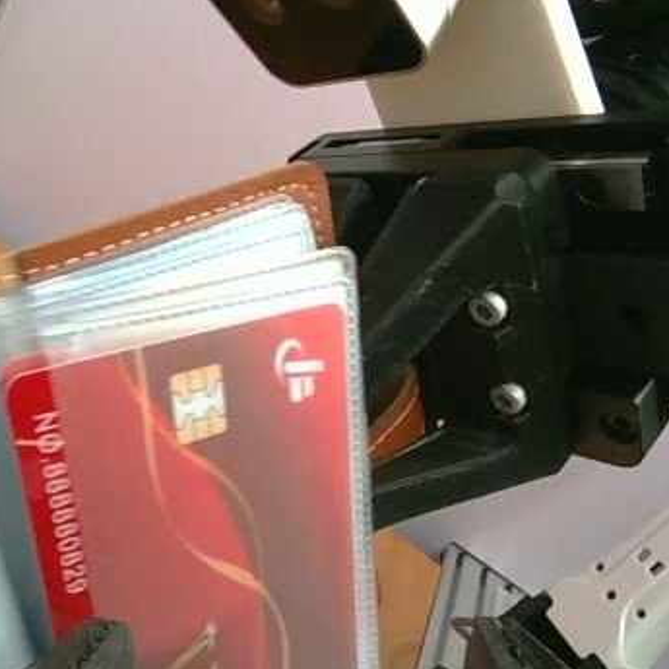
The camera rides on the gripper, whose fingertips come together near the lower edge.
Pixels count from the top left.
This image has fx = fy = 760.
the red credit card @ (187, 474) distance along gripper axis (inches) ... 1
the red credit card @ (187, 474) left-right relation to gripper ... left
